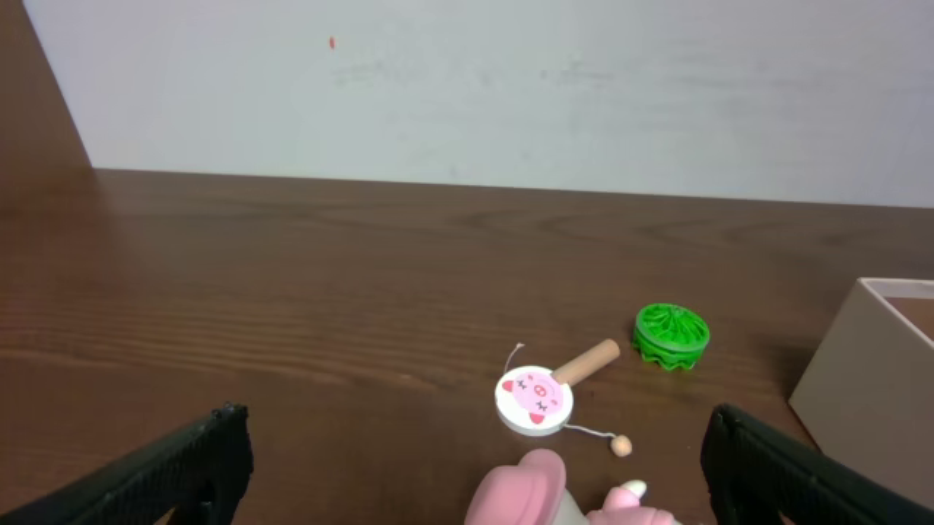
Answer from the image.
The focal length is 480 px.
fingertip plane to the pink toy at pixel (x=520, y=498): 6.6 centimeters
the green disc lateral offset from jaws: 14.5 centimeters right
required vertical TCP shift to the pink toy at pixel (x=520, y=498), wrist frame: 10.6 centimeters down
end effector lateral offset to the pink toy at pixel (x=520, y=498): 2.1 centimeters right
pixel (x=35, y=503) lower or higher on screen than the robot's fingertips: lower
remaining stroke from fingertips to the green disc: 21.3 centimeters
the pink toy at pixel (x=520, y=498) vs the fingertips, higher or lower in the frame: lower
